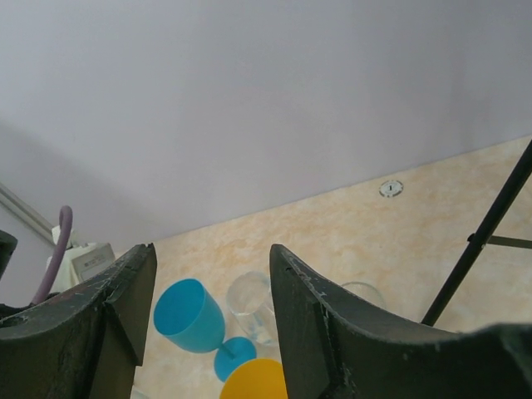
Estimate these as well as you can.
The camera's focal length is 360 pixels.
From the end effector fingertips to the orange cup at (256, 380) it is twenty-seven centimetres.
From the end effector fingertips to the blue cup at (193, 324) it is thirty-two centimetres.
